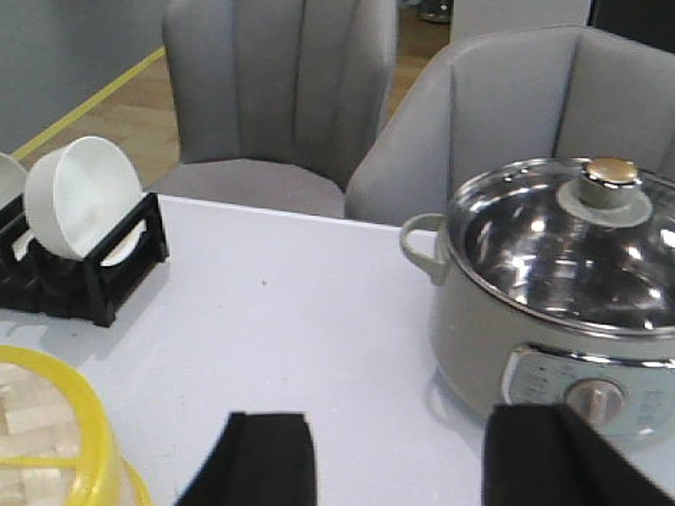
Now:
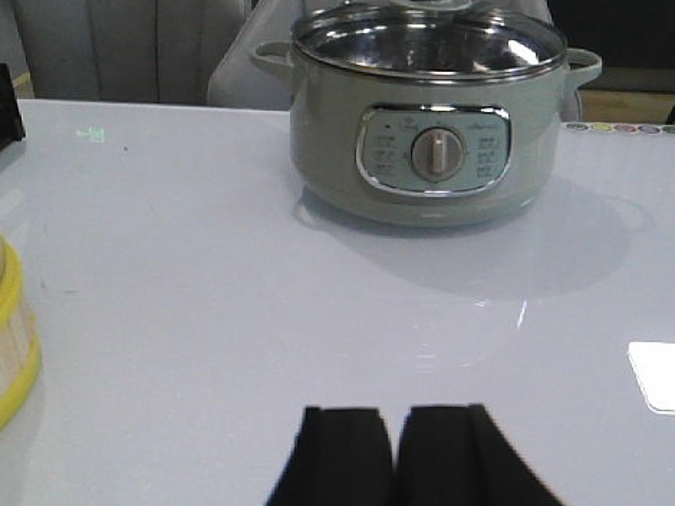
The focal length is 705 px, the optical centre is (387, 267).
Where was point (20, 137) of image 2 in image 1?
[164, 258]
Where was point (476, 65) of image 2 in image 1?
[648, 295]
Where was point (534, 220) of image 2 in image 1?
out of view
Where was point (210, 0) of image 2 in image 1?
[354, 42]
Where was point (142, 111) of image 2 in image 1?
[282, 221]
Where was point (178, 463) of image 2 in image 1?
out of view
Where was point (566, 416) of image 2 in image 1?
out of view
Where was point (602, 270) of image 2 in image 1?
out of view
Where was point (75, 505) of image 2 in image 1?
out of view
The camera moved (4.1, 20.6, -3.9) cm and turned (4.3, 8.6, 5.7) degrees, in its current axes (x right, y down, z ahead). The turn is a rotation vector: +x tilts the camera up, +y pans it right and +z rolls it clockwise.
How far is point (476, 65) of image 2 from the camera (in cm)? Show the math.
In image 1: (648, 295)
Lens distortion: small
Without the rotation = (648, 295) rotated by (-4.3, -8.6, -5.7) degrees = (538, 326)
Parallax in y = 326 - 65 = 261 px
Pixels from centre = 326 - 267 = 59 px
Depth = (focal length * move down - pixels from centre * move ahead) / parallax = (705 * 20.6 - 59 * (-3.9)) / 261 = (14523 - (-230.1)) / 261 = 14753.1 / 261 = 56.5 cm
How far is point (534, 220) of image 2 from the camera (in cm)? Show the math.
In image 1: out of view, so can't triangulate
Estimated depth ≈ 63.8 cm
